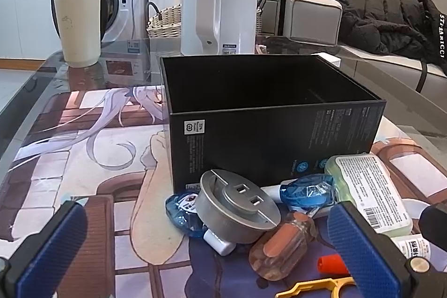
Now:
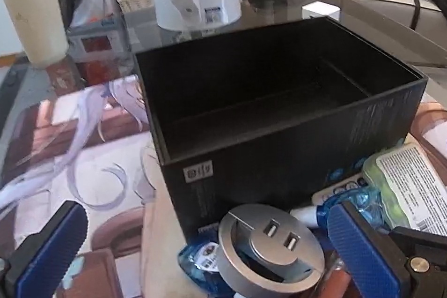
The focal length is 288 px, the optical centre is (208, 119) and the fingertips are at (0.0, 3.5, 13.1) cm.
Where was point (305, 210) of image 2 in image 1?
[272, 187]
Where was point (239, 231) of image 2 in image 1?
[216, 185]
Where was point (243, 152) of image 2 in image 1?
[229, 123]
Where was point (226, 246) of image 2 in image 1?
[205, 188]
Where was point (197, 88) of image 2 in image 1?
[205, 94]
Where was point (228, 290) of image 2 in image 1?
[200, 230]
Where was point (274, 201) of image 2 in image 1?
[249, 176]
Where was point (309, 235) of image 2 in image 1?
[272, 203]
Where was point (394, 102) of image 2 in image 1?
[352, 113]
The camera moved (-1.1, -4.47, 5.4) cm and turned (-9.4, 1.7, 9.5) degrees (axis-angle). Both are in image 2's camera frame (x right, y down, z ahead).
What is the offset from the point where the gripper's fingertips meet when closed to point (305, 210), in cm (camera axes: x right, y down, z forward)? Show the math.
Match in image 1: (272, 187)
Lens distortion: noticeable, but triangulation still works here
Corrected for the turn = (272, 187) rotated by (9.4, -1.7, -9.5) degrees = (268, 128)
Disparity in y = 128 - 210 = -82 px
Pixels from centre = 128 - 119 = 9 px
Depth = (focal length * move down - pixels from centre * move ahead) / disparity = (288 * (-4.47) - 9 * 5.4) / (-82) = (-1287.36 - 48.6) / (-82) = -1335.96 / (-82) = 16.3 cm
Right of the camera: about 5.9 cm
Down from the camera: about 5.5 cm
Offset = (right, down, depth) - fingertips = (5.9, 5.5, 16.3) - (0.0, 3.5, 13.1) = (5.9, 2.0, 3.2) cm
Would the fingertips close on that exact spot? no
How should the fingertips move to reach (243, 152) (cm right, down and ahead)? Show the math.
Match in image 1: (229, 123)
Lens distortion: small
Corrected for the turn = (229, 123) rotated by (9.4, -1.7, -9.5) degrees = (217, 73)
Disparity in y = 73 - 152 = -79 px
Pixels from centre = 73 - 119 = -46 px
Depth = (focal length * move down - pixels from centre * move ahead) / disparity = (288 * (-4.47) - (-46) * 5.4) / (-79) = (-1287.36 - (-248.4)) / (-79) = -1038.96 / (-79) = 13.2 cm
Right of the camera = (x - centre x) * depth / focal length = (243 - 208) * 13.2 / 288 = 1.6 cm
Down from the camera = (y - centre y) * depth / focal length = (152 - 119) * 13.2 / 288 = 1.5 cm
Offset = (right, down, depth) - fingertips = (1.6, 1.5, 13.2) - (0.0, 3.5, 13.1) = (1.6, -2.0, 0.1) cm
Would the fingertips close on that exact spot? no
